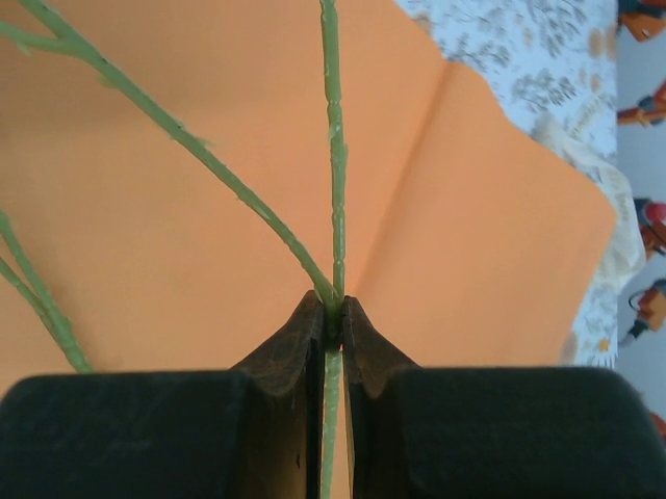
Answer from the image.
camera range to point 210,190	22 centimeters
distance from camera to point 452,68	30 centimeters
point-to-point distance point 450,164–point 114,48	23 centimeters
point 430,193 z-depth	31 centimeters
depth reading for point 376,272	29 centimeters
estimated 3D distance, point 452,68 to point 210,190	21 centimeters
